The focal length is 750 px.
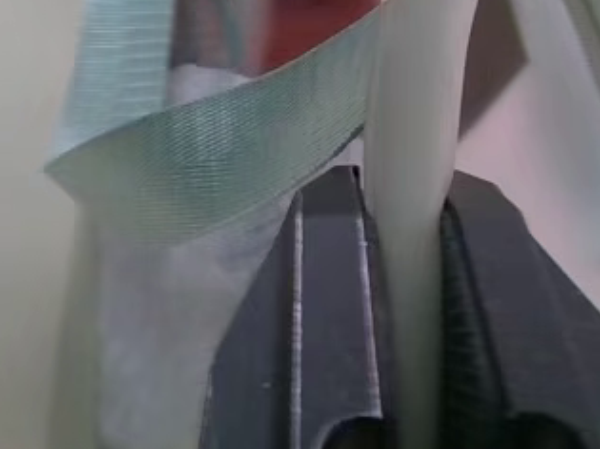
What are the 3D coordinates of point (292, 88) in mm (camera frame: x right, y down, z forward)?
(-1, -22, 121)

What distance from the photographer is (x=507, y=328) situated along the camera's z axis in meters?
0.063

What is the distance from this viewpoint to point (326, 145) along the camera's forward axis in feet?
0.394

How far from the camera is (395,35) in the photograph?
8.5 centimetres

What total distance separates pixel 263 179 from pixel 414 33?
1.89 inches

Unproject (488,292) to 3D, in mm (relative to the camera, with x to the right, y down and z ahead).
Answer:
(16, 6, 65)

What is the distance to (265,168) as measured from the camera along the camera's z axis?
0.410 ft

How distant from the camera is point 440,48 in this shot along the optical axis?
83 mm

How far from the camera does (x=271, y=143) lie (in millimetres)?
124

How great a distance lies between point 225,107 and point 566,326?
0.076 metres

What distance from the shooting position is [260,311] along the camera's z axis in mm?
65

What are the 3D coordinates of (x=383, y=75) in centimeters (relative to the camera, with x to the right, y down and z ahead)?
(0.9, -1.7, 8.3)

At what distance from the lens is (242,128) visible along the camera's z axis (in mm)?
125

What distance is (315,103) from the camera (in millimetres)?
119
